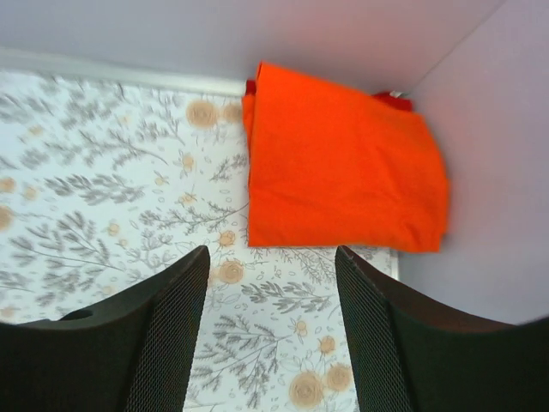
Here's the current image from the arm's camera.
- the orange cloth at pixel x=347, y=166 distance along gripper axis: 207 mm
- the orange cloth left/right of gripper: right
